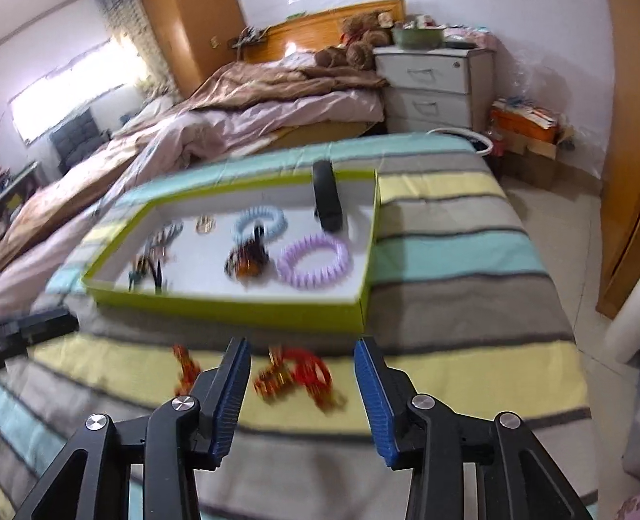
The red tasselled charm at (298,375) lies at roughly 155 millimeters from the camera.
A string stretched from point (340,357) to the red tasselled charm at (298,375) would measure 28 millimeters.
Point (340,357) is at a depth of 168 millimeters.
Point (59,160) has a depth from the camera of 1782 millimeters.
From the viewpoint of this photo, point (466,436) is 66 millimeters away.
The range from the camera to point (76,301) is 263 millimeters.
